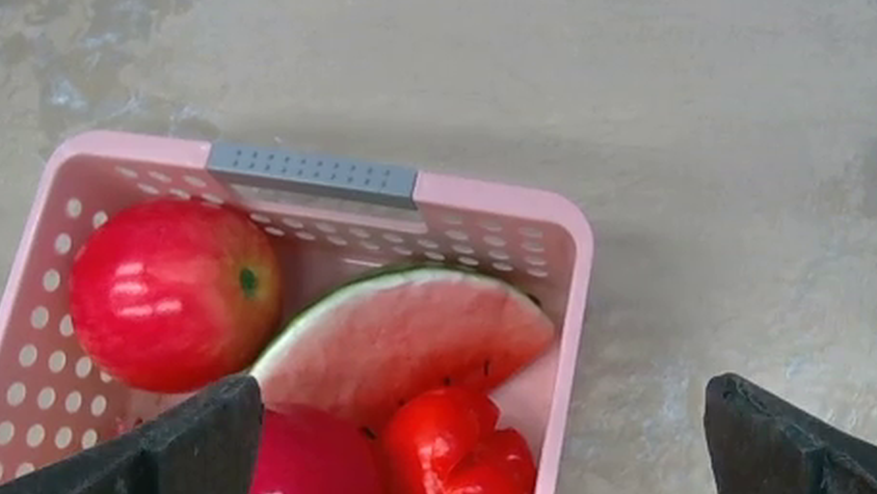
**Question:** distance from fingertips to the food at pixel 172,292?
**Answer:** 16.8 cm

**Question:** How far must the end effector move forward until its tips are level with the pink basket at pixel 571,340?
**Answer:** 6.5 cm

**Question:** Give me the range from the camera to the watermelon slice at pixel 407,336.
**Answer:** 29.0 cm

